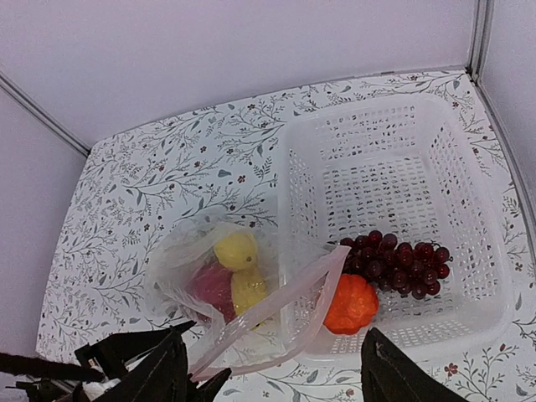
### Along the gripper's axis, how far is the food at [354, 306] ahead of the jaws? Give it in millimeters. Just the number.
166

### Along the gripper's axis, how far is the basket at [386, 163] ahead of the jaws? Give it in millimeters. Just the number.
368

### Looking at the gripper, is the basket at [386, 163] off to its left or its right?
right

### Exercise: find the lateral displacement from the fingertips to the food at [354, 306]. Give it in millimeters. Just the number. Positive means right.
101

